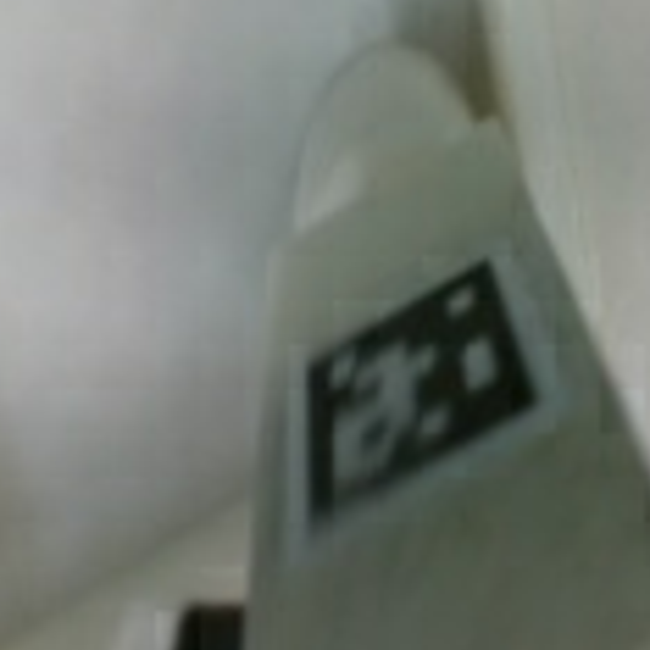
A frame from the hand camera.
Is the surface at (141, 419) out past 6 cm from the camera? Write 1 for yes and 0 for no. 1
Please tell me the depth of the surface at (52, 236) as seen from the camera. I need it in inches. 5.3 in
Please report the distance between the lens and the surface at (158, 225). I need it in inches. 5.7 in
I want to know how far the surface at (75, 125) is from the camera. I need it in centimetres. 14.3 cm
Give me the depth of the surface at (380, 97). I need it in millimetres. 124 mm
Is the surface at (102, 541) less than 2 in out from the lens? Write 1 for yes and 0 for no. 0
